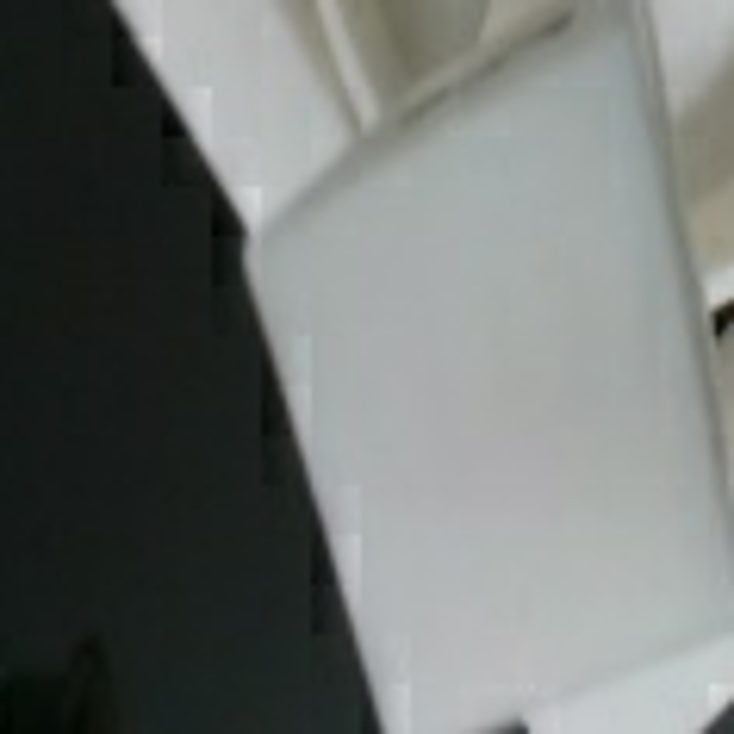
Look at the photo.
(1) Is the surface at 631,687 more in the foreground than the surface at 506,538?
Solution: No
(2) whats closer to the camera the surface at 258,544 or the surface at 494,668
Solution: surface at 494,668
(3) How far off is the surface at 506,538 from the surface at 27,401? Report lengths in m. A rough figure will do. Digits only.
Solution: 0.15
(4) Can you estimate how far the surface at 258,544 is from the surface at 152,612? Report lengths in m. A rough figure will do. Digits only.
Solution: 0.03
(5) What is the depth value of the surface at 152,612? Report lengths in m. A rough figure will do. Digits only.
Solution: 0.23
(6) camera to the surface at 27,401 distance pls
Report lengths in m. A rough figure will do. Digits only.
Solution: 0.22
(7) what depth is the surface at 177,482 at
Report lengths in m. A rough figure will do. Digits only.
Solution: 0.22
